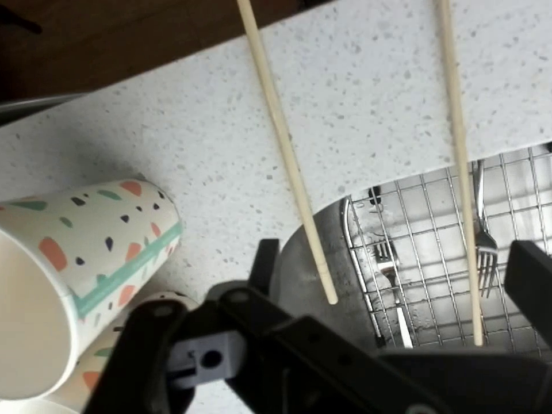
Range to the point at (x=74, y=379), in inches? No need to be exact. 8 inches
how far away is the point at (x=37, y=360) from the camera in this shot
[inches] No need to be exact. 8 inches
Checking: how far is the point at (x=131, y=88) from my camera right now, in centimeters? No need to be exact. 25 centimeters
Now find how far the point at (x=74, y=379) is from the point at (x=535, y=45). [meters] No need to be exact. 0.27 meters
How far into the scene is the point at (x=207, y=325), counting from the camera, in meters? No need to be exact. 0.11 meters
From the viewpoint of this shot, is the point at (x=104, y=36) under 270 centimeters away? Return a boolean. true
